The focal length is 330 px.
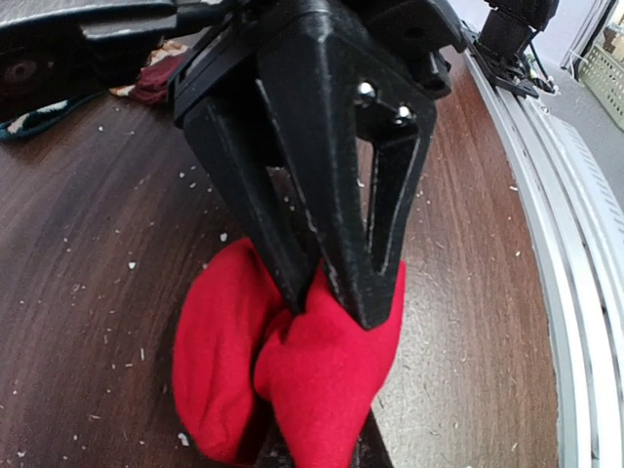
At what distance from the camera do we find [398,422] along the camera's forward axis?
104mm

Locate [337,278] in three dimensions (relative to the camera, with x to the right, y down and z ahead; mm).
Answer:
(4, 9, 82)

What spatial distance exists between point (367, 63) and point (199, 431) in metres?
0.101

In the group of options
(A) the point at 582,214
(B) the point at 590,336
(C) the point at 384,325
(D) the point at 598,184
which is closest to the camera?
(C) the point at 384,325

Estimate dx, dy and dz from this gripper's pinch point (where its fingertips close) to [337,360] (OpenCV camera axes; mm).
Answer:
(3, -25, -21)

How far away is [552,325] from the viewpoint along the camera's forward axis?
0.448ft

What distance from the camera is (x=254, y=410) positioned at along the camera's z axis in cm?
7.8

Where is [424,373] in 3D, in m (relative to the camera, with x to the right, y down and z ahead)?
(0.040, 0.051, 0.116)

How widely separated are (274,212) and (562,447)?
159 mm

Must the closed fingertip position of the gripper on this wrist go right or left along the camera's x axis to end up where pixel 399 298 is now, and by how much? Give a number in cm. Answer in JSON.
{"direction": "right", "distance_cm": 2.4}

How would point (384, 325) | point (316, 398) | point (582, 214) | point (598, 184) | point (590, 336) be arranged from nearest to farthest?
point (316, 398), point (384, 325), point (590, 336), point (582, 214), point (598, 184)

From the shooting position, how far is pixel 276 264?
0.093 m

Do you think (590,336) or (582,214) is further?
(582,214)

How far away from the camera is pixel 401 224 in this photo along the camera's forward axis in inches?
3.84

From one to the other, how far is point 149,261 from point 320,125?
0.097 m

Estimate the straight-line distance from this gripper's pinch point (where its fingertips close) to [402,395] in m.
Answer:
0.034

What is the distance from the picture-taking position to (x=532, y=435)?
10.4 cm

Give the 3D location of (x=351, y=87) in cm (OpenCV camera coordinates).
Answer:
(0.7, -3.5, 6.8)

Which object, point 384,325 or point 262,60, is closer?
point 262,60

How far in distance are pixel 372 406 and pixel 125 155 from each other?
6.82 inches

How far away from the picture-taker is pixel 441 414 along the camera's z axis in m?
0.107

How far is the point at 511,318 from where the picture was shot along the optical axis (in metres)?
0.136

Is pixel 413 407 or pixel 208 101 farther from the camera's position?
pixel 413 407

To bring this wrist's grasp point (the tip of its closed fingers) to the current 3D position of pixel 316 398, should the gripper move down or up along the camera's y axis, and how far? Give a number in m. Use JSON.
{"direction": "up", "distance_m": 0.019}

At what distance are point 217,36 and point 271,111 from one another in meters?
0.039

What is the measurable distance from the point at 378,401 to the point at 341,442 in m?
0.052

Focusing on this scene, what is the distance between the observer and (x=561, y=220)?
18.4 cm
